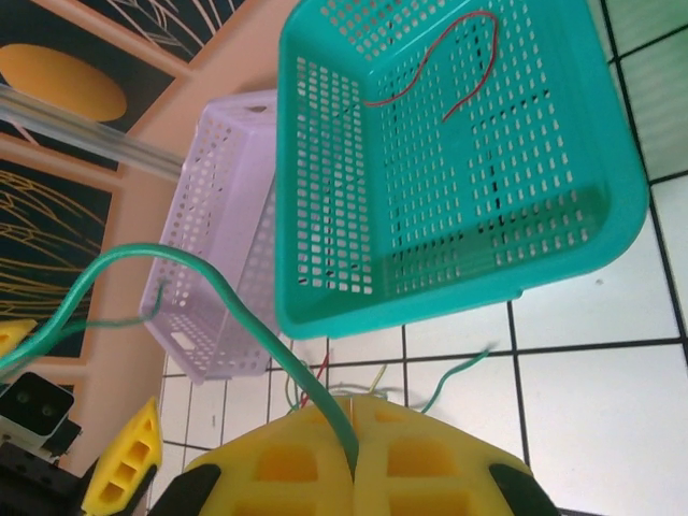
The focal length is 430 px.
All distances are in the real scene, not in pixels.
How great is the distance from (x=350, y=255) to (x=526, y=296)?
0.157 m

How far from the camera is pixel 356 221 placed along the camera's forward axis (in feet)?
1.361

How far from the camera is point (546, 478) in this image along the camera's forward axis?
0.903ft

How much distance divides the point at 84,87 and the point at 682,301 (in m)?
0.817

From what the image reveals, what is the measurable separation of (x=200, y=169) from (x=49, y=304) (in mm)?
346

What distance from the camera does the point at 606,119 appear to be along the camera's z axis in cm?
19.6

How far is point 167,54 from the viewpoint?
2.006ft

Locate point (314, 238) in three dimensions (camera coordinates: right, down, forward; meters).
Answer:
(-0.027, -0.022, 0.388)

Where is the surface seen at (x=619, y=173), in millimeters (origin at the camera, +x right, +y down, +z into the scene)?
(123, -40, 188)

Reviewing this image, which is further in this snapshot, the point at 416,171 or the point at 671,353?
the point at 416,171

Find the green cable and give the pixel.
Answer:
[213, 272]

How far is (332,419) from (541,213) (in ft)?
0.941

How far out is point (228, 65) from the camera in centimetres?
62.8

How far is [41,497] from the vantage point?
9.48 inches

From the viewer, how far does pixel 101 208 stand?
78.0cm

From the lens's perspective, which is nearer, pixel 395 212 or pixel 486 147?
pixel 486 147

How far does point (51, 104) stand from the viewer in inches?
28.49

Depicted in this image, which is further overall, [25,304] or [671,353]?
[25,304]
